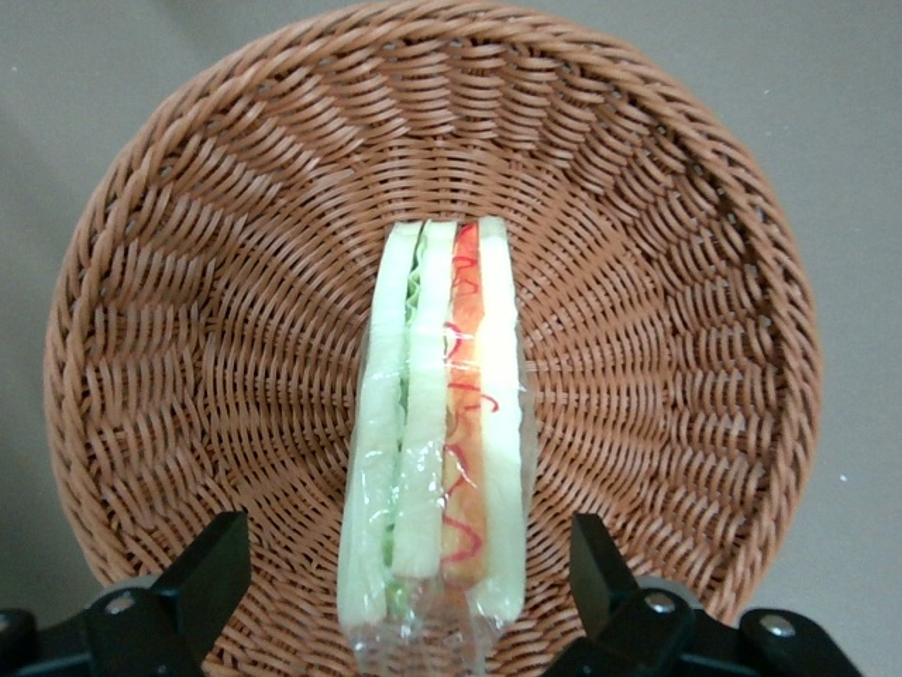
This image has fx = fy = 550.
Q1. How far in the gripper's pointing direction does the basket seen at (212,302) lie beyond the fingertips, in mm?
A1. 92 millimeters

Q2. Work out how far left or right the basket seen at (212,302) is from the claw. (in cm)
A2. 9.6 centimeters left

